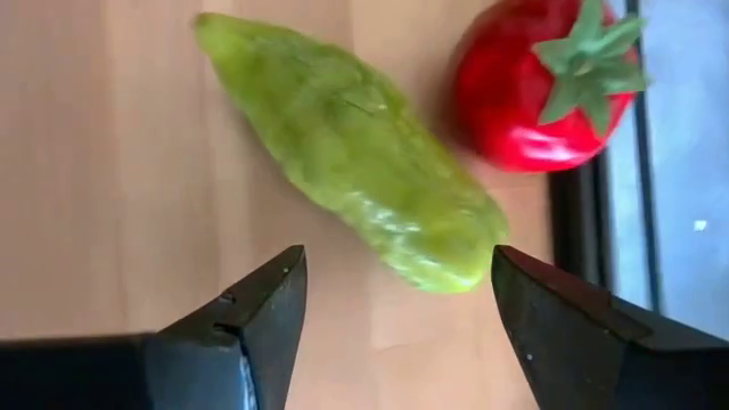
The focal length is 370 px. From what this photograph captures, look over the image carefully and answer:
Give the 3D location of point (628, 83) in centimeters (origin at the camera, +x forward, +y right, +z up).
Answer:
(12.4, 9.0, 4.1)

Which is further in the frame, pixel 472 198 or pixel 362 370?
pixel 362 370

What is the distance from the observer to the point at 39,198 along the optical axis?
12.5 centimetres

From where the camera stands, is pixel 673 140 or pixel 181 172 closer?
pixel 181 172

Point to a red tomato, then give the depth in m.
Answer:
[535, 91], 0.121 m

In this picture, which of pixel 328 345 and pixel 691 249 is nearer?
pixel 328 345

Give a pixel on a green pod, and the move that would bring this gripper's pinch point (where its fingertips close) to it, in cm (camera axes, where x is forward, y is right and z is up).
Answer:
[347, 149], offset (0.7, -1.5, 3.6)

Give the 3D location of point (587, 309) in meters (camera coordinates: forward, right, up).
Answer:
(0.069, 0.042, -0.020)

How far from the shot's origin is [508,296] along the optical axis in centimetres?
9.6

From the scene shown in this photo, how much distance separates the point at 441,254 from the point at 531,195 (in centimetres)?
9.0

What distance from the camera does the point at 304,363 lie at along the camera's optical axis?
15.1cm

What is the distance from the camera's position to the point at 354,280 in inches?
6.21

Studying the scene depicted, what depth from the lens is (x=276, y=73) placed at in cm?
11.4

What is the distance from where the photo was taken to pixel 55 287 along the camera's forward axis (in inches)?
4.97

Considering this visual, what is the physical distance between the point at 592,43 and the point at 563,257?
0.106 meters

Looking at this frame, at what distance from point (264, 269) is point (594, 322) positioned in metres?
0.068

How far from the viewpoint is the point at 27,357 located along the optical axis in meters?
0.035

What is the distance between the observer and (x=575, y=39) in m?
0.117

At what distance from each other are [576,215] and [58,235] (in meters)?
0.215
